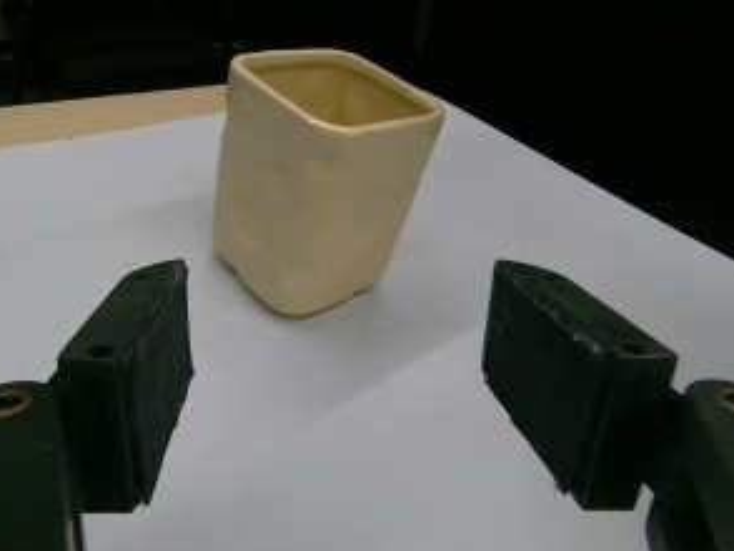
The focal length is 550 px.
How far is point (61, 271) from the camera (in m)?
0.28
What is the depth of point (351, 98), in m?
0.29
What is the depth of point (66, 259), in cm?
29.2
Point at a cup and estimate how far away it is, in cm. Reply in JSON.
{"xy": [331, 131], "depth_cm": 21.5}
